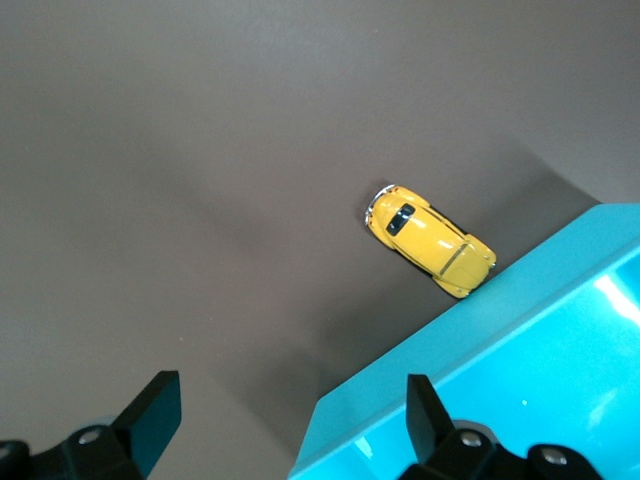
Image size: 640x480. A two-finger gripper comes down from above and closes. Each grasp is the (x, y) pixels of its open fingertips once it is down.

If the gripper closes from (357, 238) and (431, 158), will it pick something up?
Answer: No

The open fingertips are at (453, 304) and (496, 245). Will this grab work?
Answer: No

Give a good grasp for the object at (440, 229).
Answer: [[389, 275], [473, 206]]

